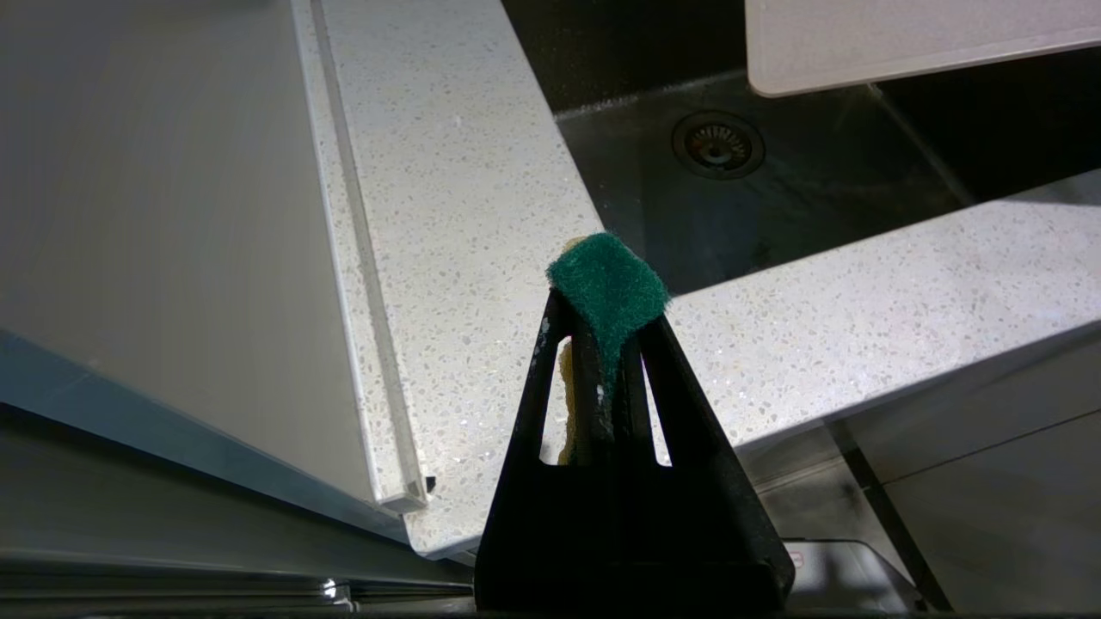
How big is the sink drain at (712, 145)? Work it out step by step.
Real size ~ 11.5 cm
Opposite edges: (673, 145), (762, 145)
Size in the image = 762 - 673 = 89 px
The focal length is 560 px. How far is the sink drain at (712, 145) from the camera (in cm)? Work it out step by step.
Distance from the camera = focal length * real size / size in the image = 560 * 11.5 / 89 = 72.4 cm
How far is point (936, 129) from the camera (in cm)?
69.0
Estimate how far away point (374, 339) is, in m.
0.34
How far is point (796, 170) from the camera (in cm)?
69.7
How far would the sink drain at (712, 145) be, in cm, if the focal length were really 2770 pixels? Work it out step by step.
Distance from the camera = focal length * real size / size in the image = 2770 * 11.5 / 89 = 357.9 cm
